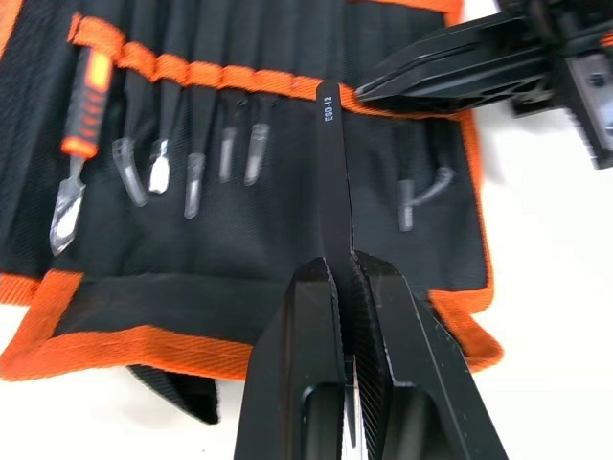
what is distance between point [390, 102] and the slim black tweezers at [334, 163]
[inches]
Close to 2.8 inches.

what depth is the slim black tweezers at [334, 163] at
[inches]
The depth is 4.3 inches.

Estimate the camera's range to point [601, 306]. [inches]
6.5 inches or so.

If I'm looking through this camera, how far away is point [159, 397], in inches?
The camera is 5.1 inches from point [159, 397].

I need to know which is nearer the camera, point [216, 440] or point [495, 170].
It's point [216, 440].

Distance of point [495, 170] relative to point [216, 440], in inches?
About 6.5 inches apart.

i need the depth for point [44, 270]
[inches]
Somewhere near 5.1 inches.

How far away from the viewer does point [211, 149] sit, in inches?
The depth is 6.1 inches.

